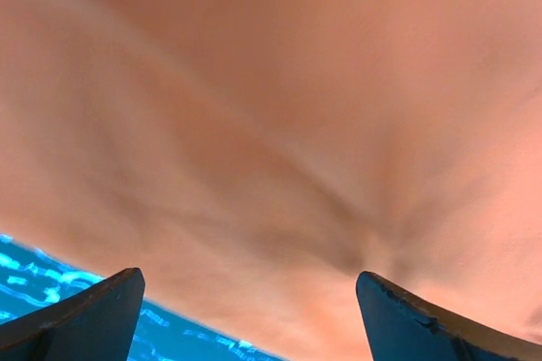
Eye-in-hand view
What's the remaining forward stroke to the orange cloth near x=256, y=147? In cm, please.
About 1.5 cm.
